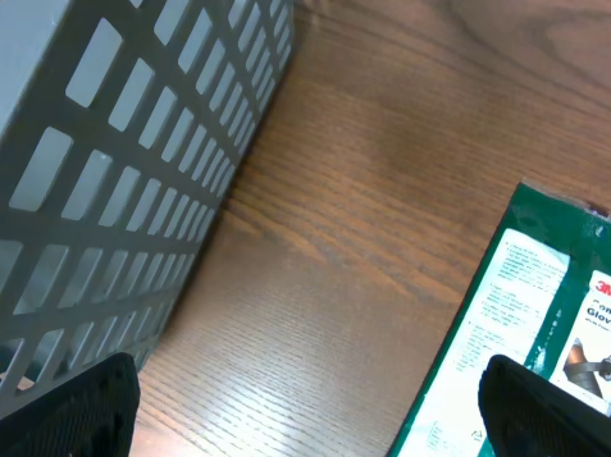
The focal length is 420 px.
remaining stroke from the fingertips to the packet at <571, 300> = 184 mm
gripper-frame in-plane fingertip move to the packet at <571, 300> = right by 200 mm, down by 110 mm
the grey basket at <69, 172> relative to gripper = left by 75 mm, up by 31 mm, forward by 56 mm
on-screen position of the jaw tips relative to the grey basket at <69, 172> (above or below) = below
